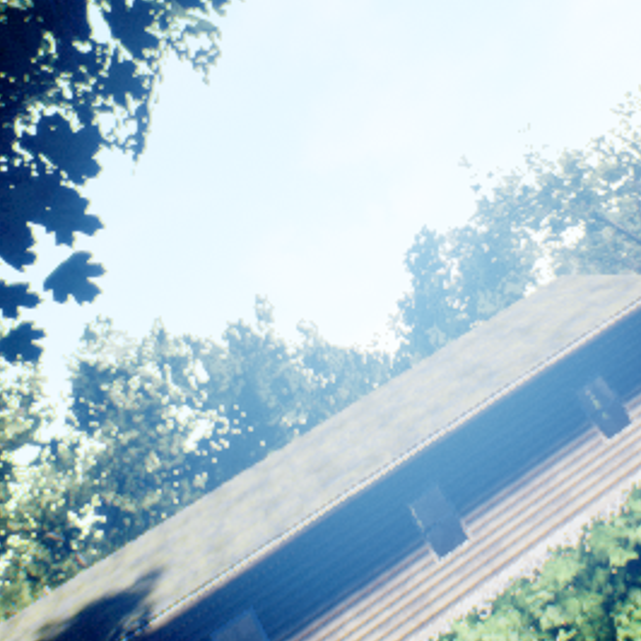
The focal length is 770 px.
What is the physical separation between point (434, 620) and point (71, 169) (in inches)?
530

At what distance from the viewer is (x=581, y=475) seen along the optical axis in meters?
19.0

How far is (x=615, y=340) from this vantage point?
64.7 feet

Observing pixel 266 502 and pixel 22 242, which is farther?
pixel 266 502

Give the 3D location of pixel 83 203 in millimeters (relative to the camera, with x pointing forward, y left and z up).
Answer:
(9914, 2897, 1515)

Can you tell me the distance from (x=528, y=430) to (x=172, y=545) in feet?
31.4

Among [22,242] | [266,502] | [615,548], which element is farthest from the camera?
[266,502]

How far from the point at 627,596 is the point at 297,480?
12.4 meters

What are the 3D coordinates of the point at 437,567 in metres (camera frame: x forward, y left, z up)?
(18.69, -2.82, -5.56)

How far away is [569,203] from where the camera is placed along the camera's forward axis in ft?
207

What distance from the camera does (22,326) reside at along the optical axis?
10.1m

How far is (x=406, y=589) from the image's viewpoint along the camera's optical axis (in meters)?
18.6

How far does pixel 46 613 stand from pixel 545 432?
13599mm

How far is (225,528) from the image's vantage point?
20.3 meters

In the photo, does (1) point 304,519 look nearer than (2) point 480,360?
Yes

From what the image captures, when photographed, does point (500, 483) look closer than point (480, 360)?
Yes

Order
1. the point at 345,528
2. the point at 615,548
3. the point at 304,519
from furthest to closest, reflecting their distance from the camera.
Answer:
the point at 345,528 → the point at 304,519 → the point at 615,548

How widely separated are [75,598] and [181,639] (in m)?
4.59

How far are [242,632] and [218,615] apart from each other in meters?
10.1

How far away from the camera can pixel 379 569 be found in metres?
18.7

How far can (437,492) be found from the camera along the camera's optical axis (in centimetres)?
2881

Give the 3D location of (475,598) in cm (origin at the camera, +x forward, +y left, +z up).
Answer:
(1857, -369, -624)

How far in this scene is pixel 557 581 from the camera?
9.17m
